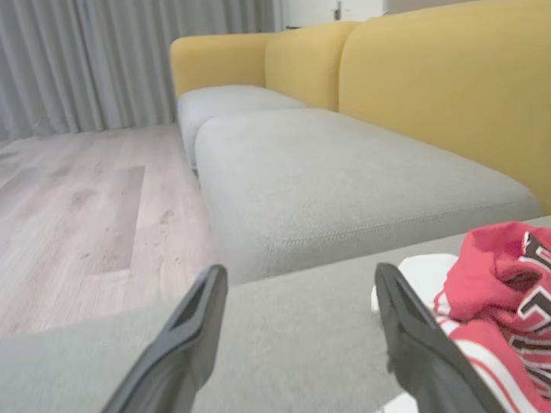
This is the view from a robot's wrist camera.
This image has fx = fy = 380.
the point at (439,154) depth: 84.0 cm
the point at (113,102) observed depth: 335.2 cm
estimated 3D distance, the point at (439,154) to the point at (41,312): 106.3 cm
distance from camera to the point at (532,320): 20.2 cm
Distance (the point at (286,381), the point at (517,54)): 81.5 cm
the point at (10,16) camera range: 298.8 cm
